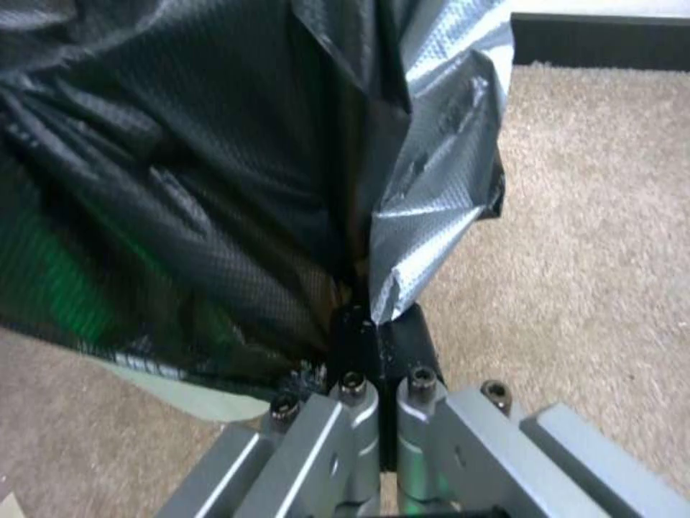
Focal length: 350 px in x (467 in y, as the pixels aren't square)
Q1. Which of these is closer to the viewer: pixel 669,302 or pixel 379,285?
A1. pixel 379,285

Q2. How much larger is the depth of pixel 578,372 than that of pixel 336,184? Roughly is fine. Spell it out.
A2. nineteen centimetres

Q3. Camera-wise, pixel 657,183 or pixel 540,78, which is closer?
A3. pixel 657,183

Q4. Depth to pixel 640,293, please. Roughly is fine. Spell it out.
A4. thirty-three centimetres

Q5. Distance between pixel 540,78 and pixel 640,293 please
Roughly is fine. Spell it out.
A5. twenty-three centimetres

Q6. Straight-line distance, pixel 578,372 to pixel 336,184? Roughly is fine. Spell it out.
A6. twenty-nine centimetres

